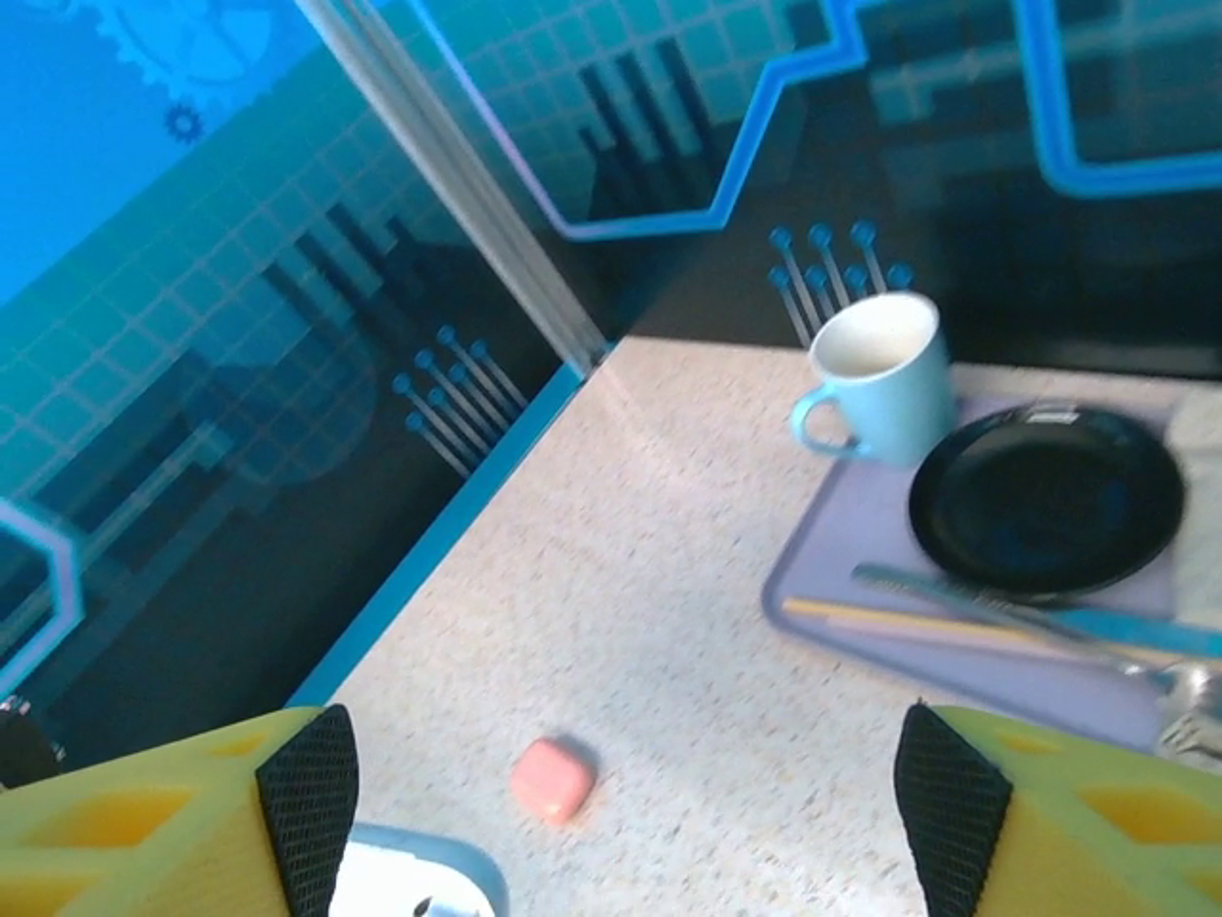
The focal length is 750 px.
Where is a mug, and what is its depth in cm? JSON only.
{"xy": [871, 381], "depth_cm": 46.9}
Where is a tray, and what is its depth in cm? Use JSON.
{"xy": [854, 524], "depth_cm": 53.0}
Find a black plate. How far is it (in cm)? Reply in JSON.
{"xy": [1041, 501], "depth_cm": 45.6}
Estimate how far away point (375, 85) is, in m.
0.704
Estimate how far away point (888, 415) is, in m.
0.495
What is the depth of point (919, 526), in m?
0.480
